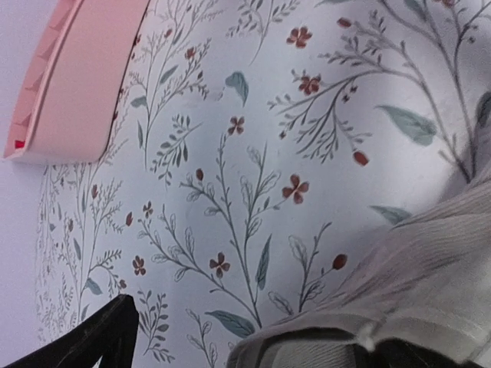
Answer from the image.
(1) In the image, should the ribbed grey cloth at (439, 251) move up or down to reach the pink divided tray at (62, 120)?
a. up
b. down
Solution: a.
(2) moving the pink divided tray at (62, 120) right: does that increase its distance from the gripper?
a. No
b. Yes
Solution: a.
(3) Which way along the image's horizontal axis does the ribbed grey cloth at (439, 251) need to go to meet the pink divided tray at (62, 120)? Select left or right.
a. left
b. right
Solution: a.
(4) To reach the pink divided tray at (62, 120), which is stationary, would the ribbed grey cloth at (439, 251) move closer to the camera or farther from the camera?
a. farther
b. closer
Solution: a.
